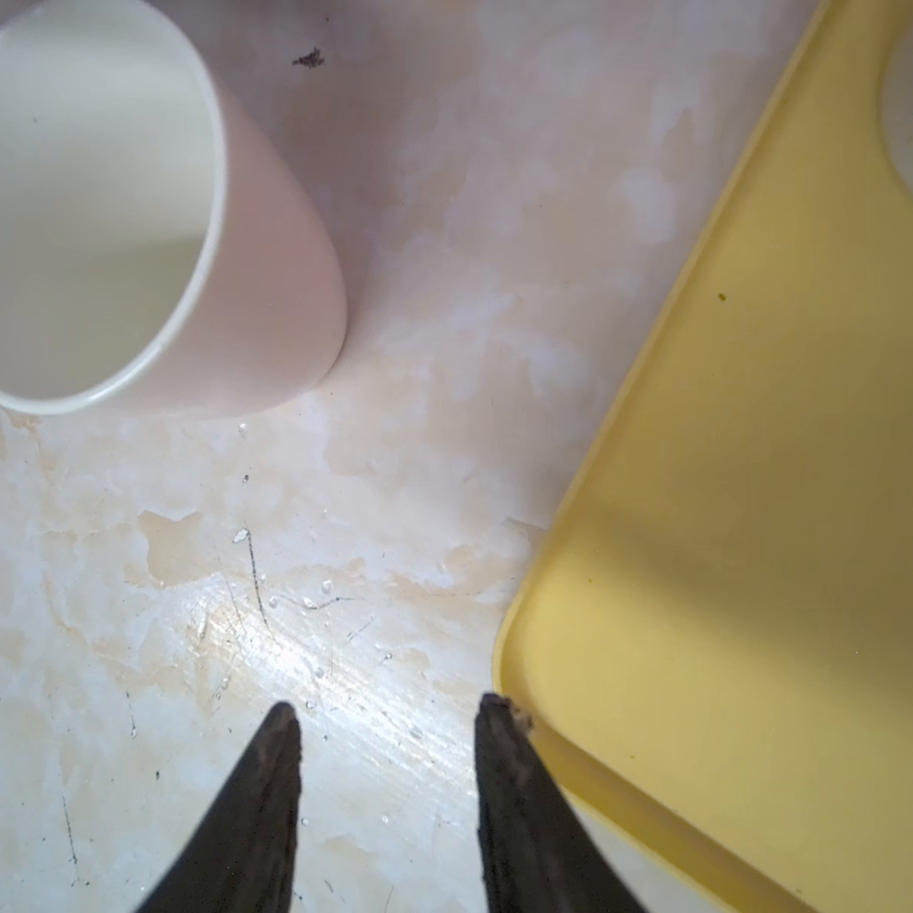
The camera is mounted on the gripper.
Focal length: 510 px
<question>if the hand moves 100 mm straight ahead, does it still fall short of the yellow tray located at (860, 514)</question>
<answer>No.</answer>
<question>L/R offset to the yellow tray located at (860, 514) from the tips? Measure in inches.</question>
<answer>right 5</answer>
